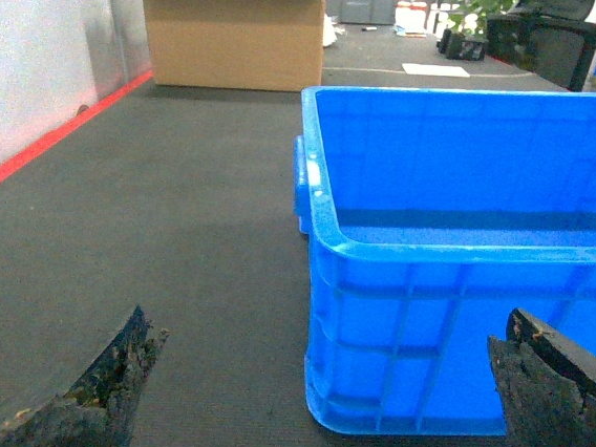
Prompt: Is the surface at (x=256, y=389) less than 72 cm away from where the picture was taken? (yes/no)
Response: Yes

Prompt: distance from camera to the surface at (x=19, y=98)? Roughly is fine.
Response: 77 cm

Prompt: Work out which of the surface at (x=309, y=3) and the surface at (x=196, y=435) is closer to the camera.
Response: The surface at (x=196, y=435)

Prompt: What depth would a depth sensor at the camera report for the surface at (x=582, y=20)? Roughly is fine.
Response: 152 cm

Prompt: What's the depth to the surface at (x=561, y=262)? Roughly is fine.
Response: 22 cm

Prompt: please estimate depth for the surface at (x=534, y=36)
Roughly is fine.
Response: 162 cm

